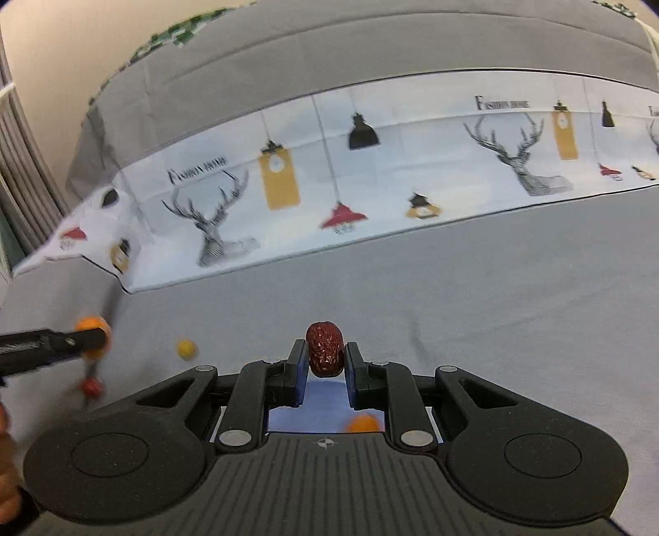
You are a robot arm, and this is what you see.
1. Find the deer-print cloth and give the pixel.
[371, 173]
2. In three-dimensional space, how far apart are pixel [107, 170] and the pale blue bowl near [325, 406]?
~705 mm
3. Locate an orange fruit and estimate the distance from the camera (millimeters).
[363, 424], 237 mm
